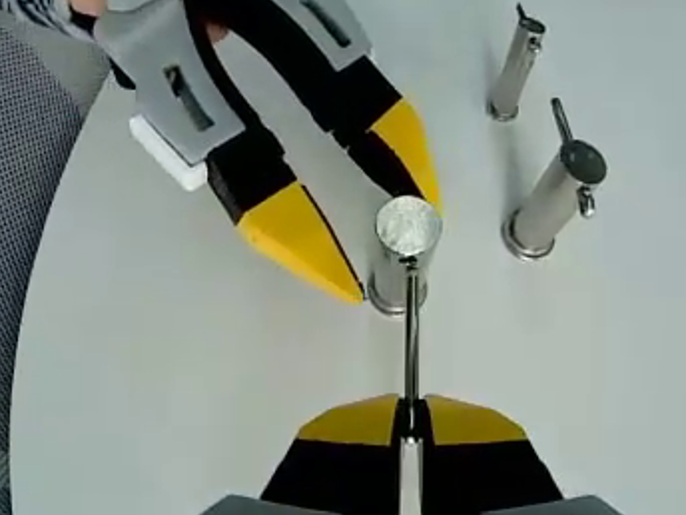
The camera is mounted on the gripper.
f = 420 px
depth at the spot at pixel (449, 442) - 8.6 centimeters
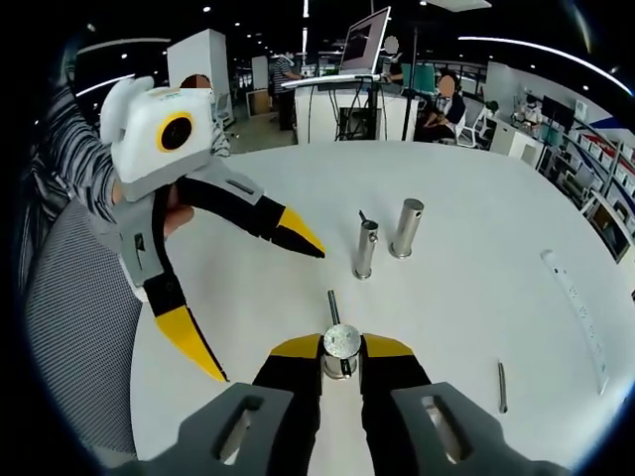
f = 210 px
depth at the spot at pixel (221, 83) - 248.9 centimeters
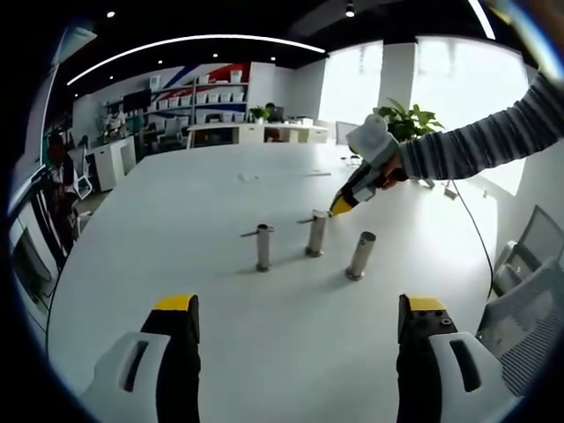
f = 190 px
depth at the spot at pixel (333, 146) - 117.2 centimeters
